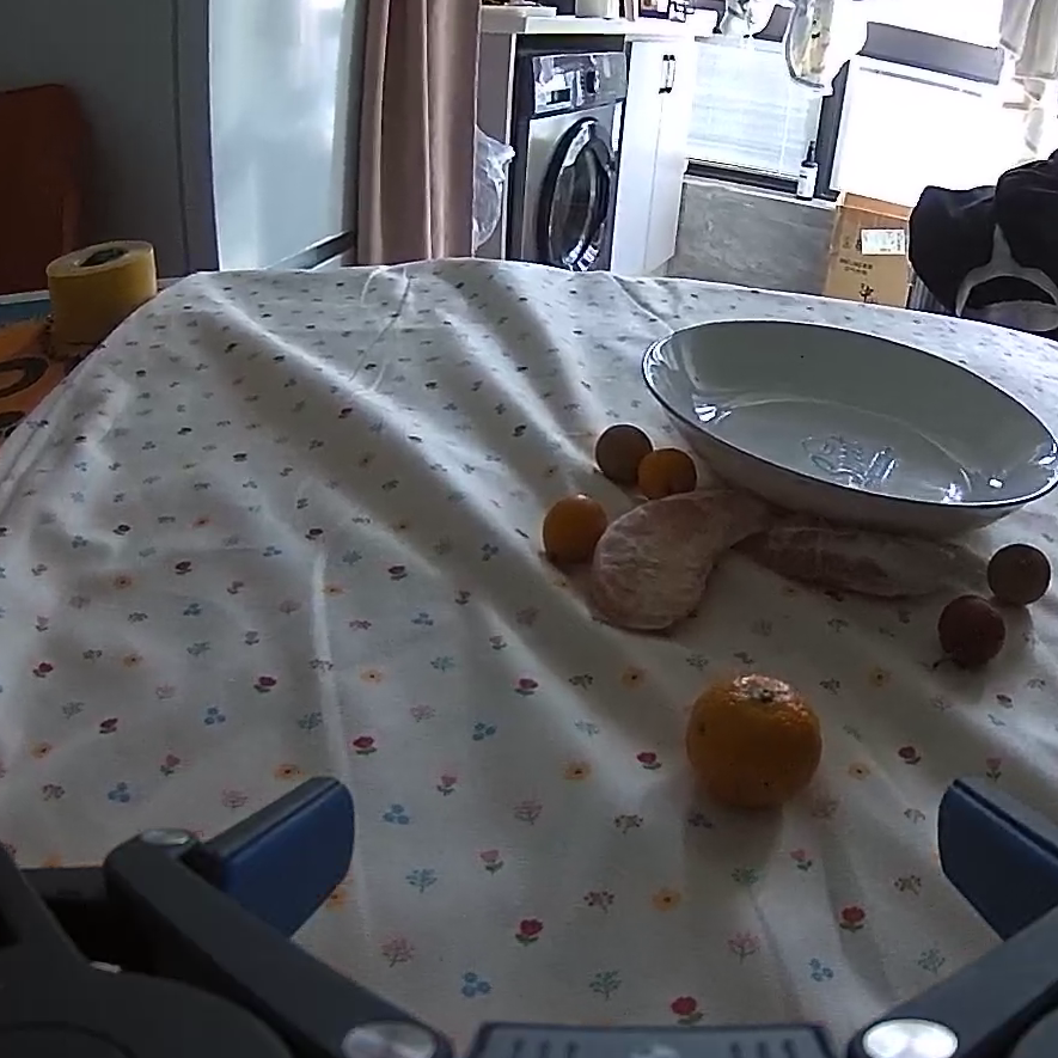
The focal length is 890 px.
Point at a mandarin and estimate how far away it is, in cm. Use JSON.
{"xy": [753, 741], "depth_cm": 24.5}
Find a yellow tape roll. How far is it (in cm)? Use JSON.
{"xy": [99, 287], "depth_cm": 48.3}
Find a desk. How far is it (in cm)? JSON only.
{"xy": [183, 518], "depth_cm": 34.2}
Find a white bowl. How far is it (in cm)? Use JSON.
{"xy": [852, 428], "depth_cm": 45.7}
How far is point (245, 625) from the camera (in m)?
0.29
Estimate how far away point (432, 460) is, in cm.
37.5
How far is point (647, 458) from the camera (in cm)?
38.3
